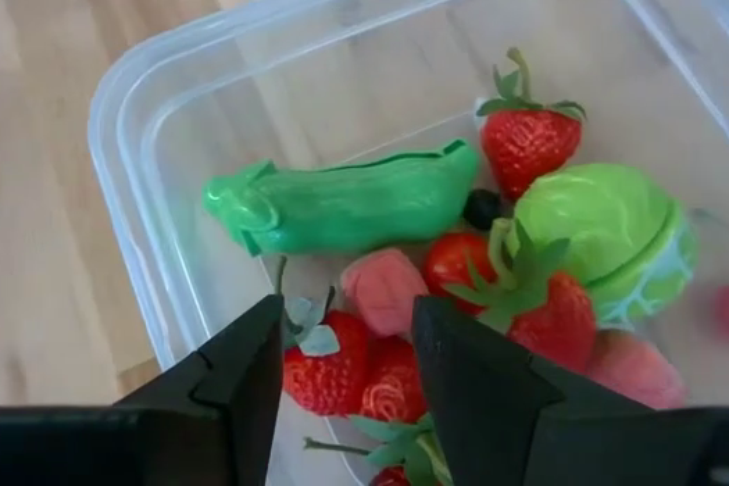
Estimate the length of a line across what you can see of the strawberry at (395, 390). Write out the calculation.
True size ≈ 2.6 cm
Edges: (391, 421), (404, 340)
Size in the image = √((404 − 391)² + (421 − 340)²) = 82 px
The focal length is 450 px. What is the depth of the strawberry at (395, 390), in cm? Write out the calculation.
Depth = focal length × true size ÷ size in the image = 450 × 2.6 ÷ 82 = 14.3 cm
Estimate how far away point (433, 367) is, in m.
0.090
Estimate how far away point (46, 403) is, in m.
0.159
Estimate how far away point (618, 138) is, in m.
0.184
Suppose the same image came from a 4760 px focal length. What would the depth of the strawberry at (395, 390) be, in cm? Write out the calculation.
Depth = focal length × true size ÷ size in the image = 4760 × 2.6 ÷ 82 = 150.9 cm
